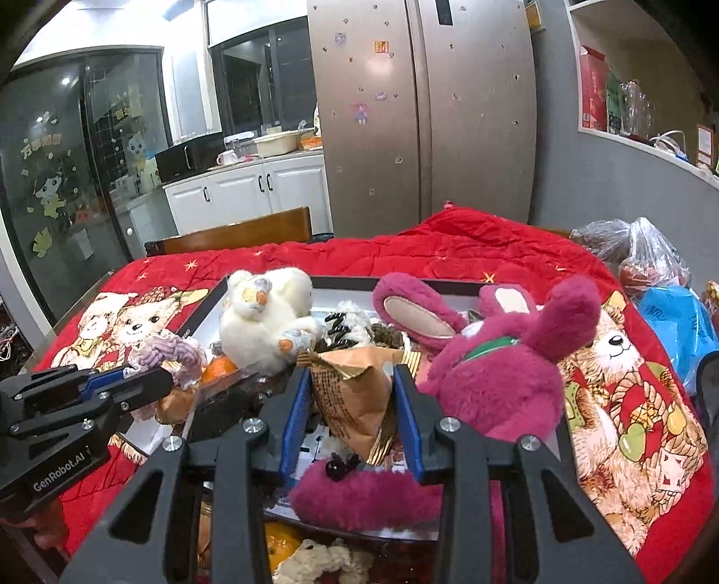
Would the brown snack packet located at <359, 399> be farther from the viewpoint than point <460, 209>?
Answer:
No.
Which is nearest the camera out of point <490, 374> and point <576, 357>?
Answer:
Point <490, 374>.
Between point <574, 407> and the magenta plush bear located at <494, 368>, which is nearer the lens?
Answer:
The magenta plush bear located at <494, 368>.
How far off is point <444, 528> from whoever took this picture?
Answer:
4.7 cm.
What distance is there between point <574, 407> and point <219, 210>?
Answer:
198.6 cm.
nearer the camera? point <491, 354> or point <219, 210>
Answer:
Point <491, 354>.
